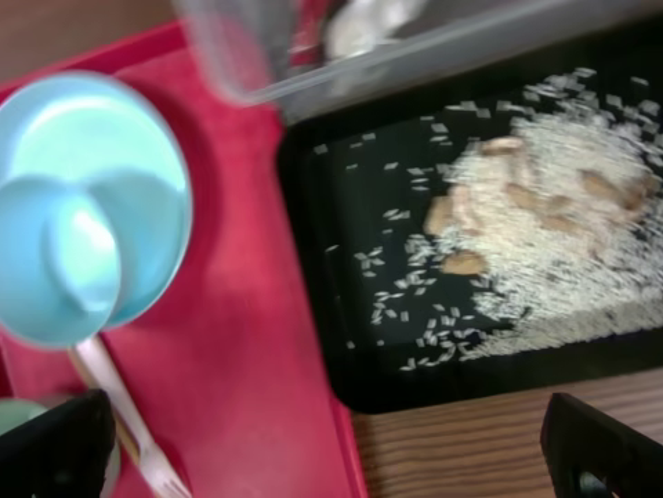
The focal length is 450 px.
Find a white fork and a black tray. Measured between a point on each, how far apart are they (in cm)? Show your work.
White fork: pixel (158, 472), depth ≈ 35.0 cm
Black tray: pixel (339, 194), depth ≈ 30.7 cm
Gap across the image ≈ 25.5 cm
Depth gap = 35.0 - 30.7 = 4.3 cm
Distance = sqrt(gap across the image^2 + depth gap^2) = sqrt(25.5^2 + 4.3^2) = 25.9 cm
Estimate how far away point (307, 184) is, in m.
0.31
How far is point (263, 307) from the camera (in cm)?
32.6
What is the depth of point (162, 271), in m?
0.33
